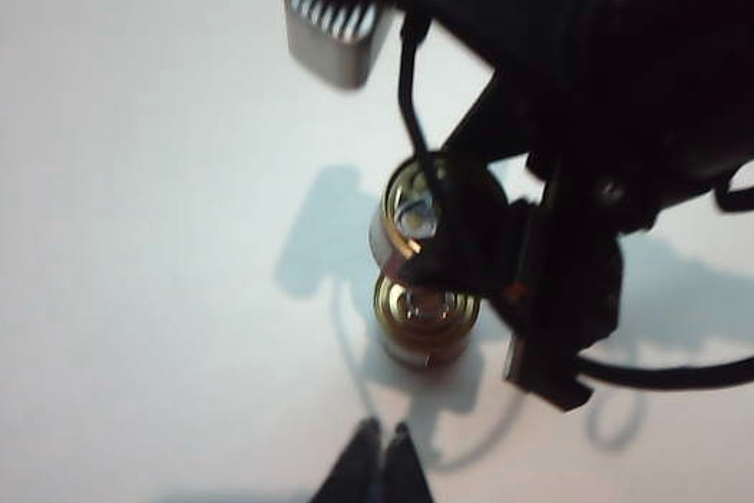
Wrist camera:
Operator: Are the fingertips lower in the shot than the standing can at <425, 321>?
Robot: yes
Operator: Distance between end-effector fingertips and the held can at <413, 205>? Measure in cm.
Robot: roughly 16.7 cm
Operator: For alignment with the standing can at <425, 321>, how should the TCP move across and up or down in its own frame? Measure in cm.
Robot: 0.3 cm to the left, 12.0 cm down
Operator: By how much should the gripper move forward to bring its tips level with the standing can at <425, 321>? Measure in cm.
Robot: roughly 16.7 cm
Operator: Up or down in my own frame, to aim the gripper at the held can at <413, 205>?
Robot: down
